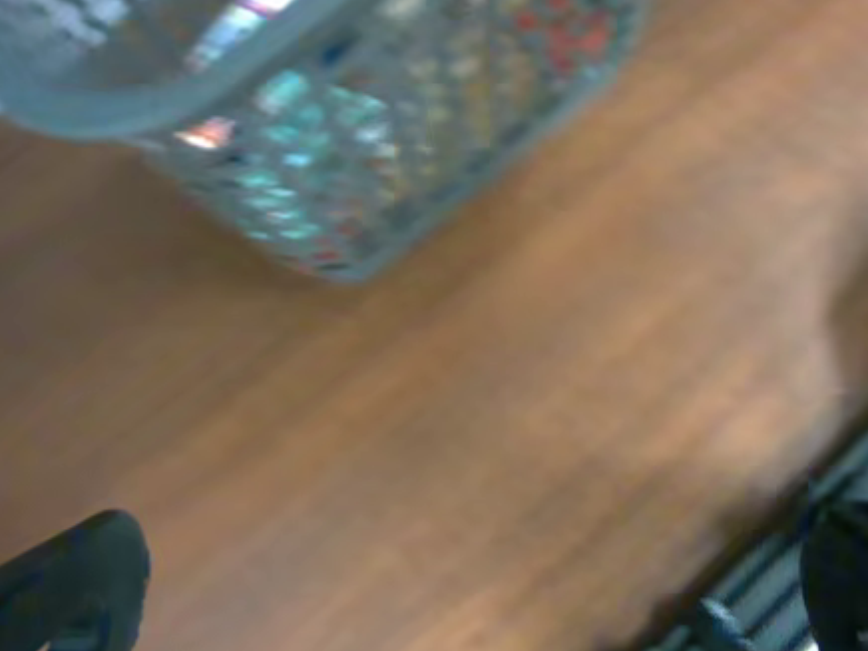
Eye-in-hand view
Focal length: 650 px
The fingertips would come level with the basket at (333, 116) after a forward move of 27.0 cm.
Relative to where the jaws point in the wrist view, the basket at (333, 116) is 1.9 cm up.
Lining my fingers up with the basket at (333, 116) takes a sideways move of 8.0 cm left.
